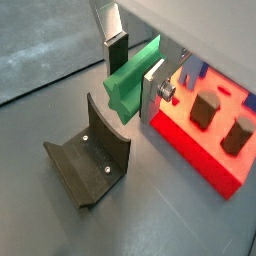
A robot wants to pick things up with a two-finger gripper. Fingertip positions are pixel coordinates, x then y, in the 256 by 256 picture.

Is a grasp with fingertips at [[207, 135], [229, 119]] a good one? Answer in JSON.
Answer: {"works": false, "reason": "slips"}

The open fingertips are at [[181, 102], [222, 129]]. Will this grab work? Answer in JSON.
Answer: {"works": true}

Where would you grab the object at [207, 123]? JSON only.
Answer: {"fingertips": [[188, 102], [218, 121]]}

